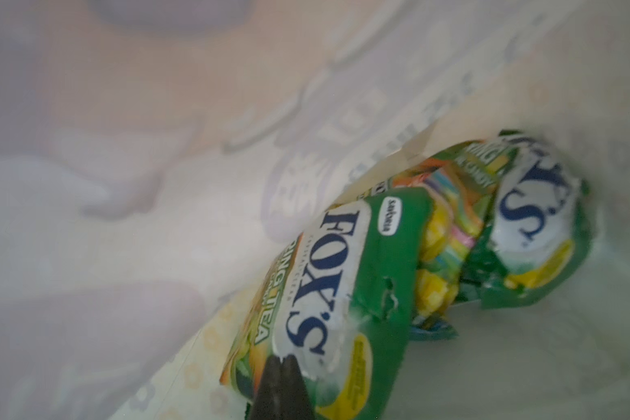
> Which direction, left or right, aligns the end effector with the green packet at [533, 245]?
Right.
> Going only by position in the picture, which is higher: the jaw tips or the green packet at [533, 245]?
The green packet at [533, 245].
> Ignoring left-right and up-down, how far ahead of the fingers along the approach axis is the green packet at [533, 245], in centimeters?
4.7 cm.
